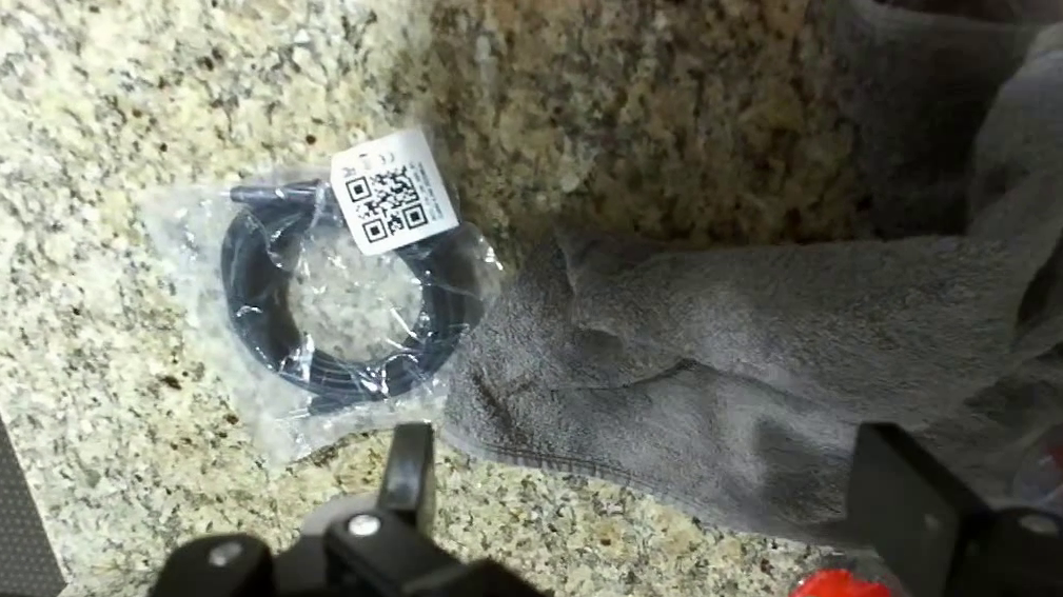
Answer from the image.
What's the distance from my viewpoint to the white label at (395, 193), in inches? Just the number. 14.4
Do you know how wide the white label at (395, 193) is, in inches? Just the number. 2.0
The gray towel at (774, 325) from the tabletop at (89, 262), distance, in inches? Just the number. 14.8
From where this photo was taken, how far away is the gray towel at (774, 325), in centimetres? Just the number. 29.5
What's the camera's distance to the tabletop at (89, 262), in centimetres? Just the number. 44.5
